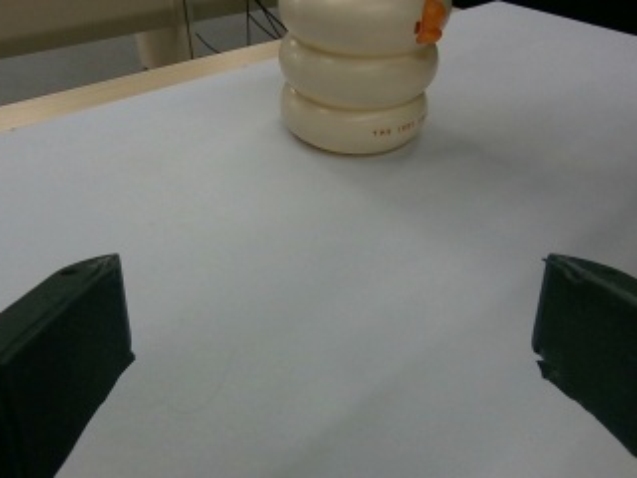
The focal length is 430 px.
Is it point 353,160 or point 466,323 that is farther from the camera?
point 353,160

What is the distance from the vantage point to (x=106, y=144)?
29.7 cm

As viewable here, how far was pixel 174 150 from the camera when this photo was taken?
0.295 meters

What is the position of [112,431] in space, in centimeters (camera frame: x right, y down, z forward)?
(-7.5, 7.0, 15.3)

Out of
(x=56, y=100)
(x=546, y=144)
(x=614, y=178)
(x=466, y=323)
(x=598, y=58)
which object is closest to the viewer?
(x=466, y=323)

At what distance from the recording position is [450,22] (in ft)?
1.753

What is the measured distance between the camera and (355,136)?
0.282m

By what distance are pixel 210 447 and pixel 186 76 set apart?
373mm

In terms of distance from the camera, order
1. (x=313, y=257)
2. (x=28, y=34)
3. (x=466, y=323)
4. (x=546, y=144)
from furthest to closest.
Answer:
(x=28, y=34) → (x=546, y=144) → (x=313, y=257) → (x=466, y=323)

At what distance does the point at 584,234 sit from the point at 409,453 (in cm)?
17.2

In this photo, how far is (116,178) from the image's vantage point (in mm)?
269

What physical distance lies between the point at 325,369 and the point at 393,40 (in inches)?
7.04

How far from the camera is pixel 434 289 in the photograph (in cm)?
21.5

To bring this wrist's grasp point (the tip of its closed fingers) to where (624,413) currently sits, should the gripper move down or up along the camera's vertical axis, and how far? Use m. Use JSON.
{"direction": "down", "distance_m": 0.022}

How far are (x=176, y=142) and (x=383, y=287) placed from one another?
18.6 centimetres

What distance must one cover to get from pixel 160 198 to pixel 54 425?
0.205 m

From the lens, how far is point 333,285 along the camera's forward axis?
0.700 ft

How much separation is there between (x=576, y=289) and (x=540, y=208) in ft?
0.679

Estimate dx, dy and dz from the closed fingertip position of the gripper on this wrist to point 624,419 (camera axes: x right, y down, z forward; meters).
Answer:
(0.048, 0.023, -0.039)

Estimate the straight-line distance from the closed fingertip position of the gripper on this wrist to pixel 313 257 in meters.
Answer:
0.113

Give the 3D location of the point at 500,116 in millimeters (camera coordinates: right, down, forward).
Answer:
(146, -99, 355)

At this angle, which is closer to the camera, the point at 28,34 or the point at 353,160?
the point at 353,160

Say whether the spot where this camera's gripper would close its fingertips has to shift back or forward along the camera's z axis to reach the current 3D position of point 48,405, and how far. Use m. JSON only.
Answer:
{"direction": "back", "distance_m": 0.050}

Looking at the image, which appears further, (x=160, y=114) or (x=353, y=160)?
(x=160, y=114)

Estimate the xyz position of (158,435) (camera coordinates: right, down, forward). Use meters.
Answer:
(-0.059, 0.072, 0.154)

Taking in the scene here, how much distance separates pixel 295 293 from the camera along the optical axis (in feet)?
0.683

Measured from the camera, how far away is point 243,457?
151mm
